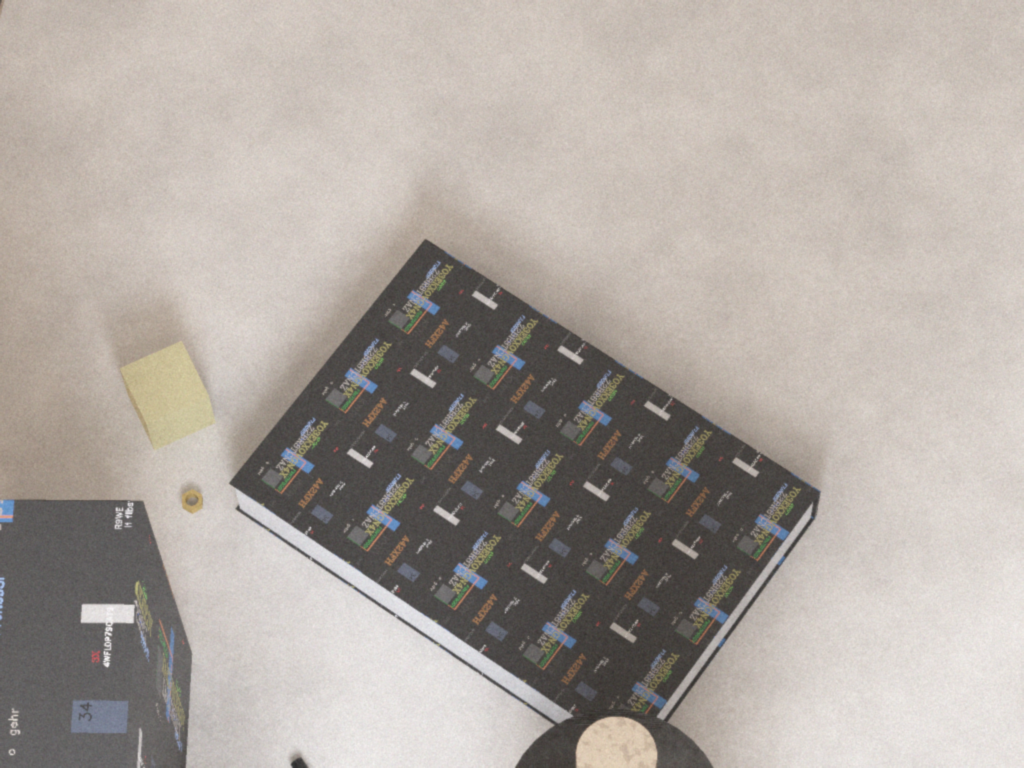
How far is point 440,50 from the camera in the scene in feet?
5.62

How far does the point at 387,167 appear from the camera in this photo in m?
1.69

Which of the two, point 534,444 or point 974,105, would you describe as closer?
point 534,444

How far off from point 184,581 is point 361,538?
0.09 metres

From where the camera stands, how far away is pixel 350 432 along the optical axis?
159.2 centimetres

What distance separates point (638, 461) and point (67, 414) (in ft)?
0.93

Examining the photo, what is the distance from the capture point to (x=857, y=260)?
5.450ft

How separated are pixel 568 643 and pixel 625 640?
2.6cm

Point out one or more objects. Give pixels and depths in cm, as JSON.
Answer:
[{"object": "nut", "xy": [192, 495], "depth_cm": 161.4}, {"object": "cube", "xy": [168, 395], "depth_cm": 160.2}]

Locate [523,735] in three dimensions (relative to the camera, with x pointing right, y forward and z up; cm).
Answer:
(0.5, 156.5, -16.5)

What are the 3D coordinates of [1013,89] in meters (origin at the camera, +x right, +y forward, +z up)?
(0.256, 1.699, 0.150)

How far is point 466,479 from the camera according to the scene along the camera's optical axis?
1581 millimetres

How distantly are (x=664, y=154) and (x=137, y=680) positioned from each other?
17.64 inches

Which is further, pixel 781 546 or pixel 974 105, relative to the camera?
pixel 974 105

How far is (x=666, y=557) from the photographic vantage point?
1563mm

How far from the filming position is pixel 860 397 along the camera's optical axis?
163.1 cm

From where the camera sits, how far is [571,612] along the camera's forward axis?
1.55m
